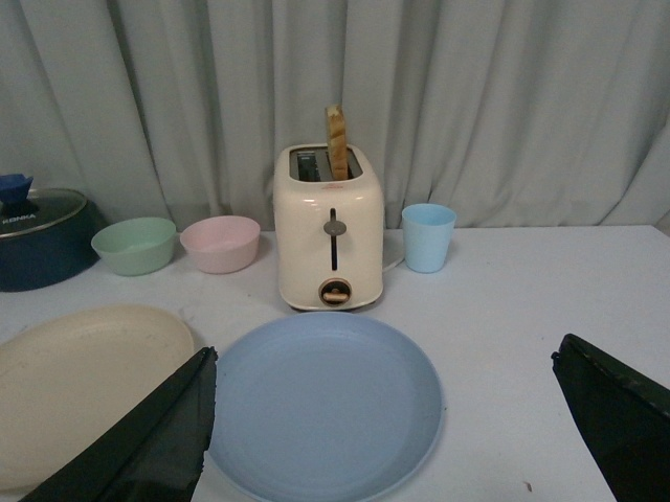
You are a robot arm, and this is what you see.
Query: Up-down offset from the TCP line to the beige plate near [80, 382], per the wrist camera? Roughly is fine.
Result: 25 cm down
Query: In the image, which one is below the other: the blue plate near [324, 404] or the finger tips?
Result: the blue plate near [324, 404]
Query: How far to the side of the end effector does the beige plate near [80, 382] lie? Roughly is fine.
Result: 27 cm left
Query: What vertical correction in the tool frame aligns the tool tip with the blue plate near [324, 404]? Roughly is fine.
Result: 26 cm down
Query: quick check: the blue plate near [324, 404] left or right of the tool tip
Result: left
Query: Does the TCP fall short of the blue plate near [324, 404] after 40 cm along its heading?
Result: no
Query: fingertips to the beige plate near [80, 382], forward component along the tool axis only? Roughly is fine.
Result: 22 cm
